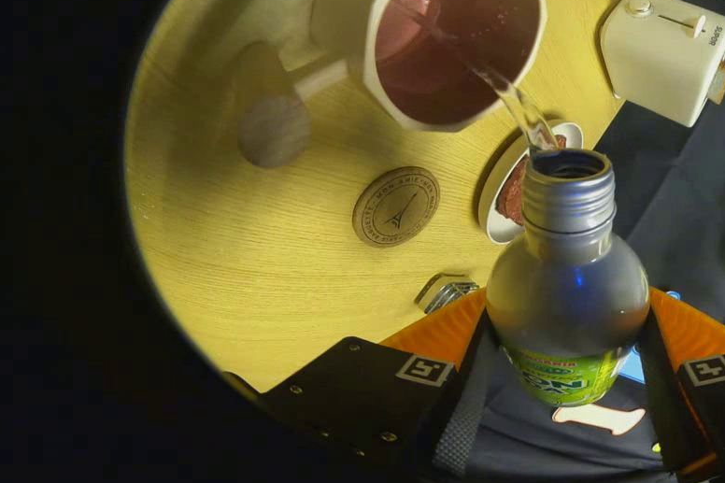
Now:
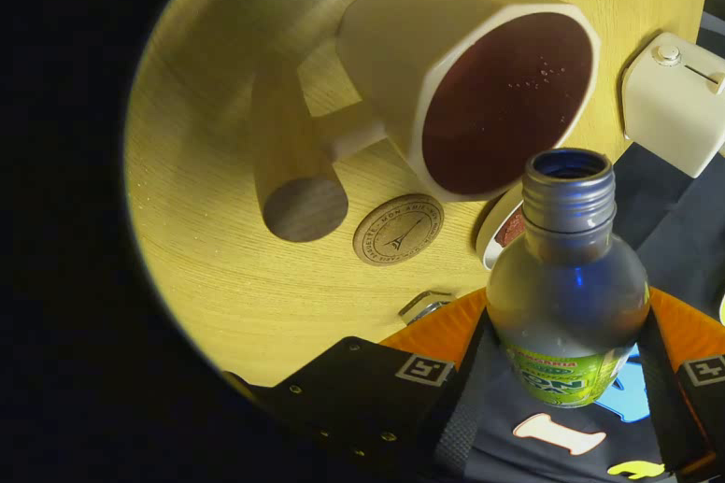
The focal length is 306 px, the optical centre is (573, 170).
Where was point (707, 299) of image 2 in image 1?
[724, 253]
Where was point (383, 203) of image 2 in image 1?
[376, 178]
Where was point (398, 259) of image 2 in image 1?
[401, 238]
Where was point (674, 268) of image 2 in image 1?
[684, 224]
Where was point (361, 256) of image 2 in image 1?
[363, 238]
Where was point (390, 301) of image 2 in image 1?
[401, 288]
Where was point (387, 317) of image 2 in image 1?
[402, 306]
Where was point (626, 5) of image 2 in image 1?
out of view
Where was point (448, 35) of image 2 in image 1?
out of view
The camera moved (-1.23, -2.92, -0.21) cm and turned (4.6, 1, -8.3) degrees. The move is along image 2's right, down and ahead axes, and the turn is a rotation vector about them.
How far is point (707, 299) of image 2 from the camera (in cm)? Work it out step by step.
In image 1: (724, 253)
Lens distortion: too large to triangulate
Estimated depth ≈ 60.6 cm
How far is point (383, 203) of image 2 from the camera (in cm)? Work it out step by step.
In image 1: (376, 178)
Lens distortion: too large to triangulate
Estimated depth ≈ 21.0 cm
